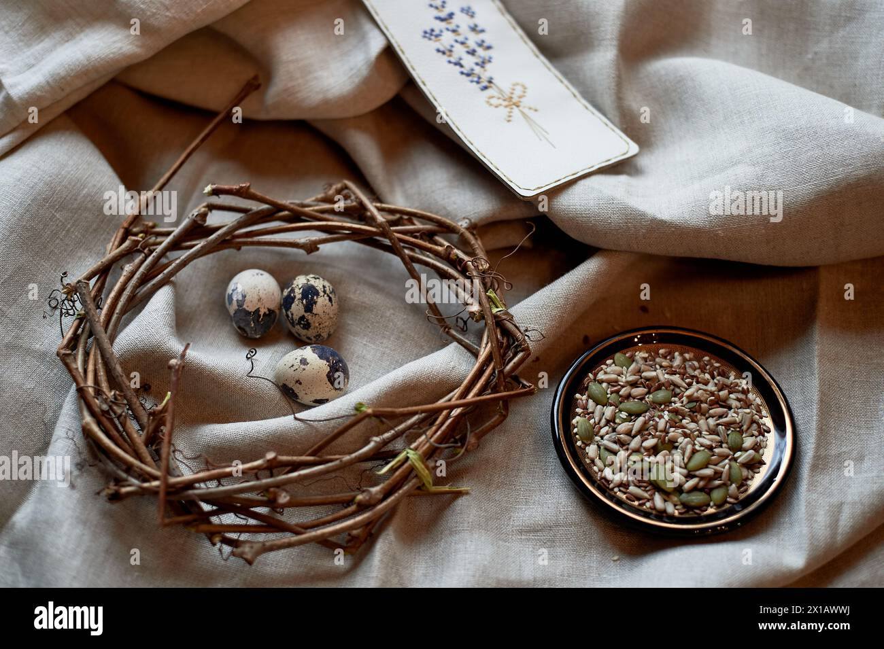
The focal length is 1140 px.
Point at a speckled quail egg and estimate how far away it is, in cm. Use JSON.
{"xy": [312, 374], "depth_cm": 48.9}
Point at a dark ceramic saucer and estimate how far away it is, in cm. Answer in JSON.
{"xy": [703, 348], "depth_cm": 52.0}
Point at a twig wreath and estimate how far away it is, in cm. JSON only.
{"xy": [273, 472], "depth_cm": 48.0}
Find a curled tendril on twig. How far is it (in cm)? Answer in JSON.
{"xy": [65, 303], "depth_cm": 50.5}
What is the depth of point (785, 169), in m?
0.51
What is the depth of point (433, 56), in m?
0.57
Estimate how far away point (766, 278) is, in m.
0.55
